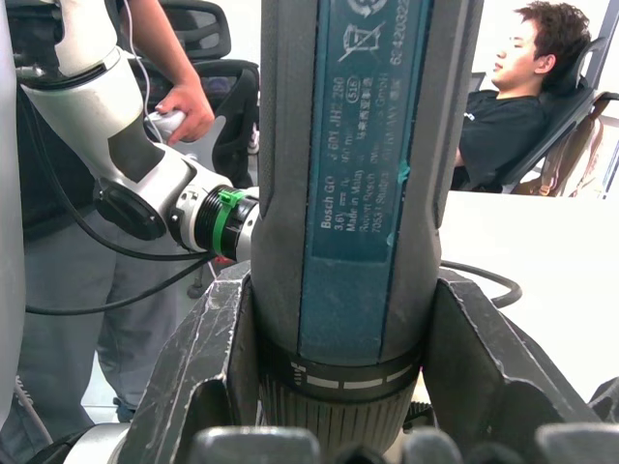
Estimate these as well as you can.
**Estimate how far from the lens the point at (236, 420) is. Use a full sentence.**
The camera sees the point at (236, 420) at a depth of 2.4 inches.

**What's nearer the camera in this picture, the point at (86, 101) or the point at (159, 214)? Use a full sentence.**
In this photo, of the point at (86, 101) and the point at (159, 214), the one closer to the camera is the point at (86, 101).

**Say the depth of the point at (271, 353). Use a full sentence.**
The camera sees the point at (271, 353) at a depth of 3.0 inches.

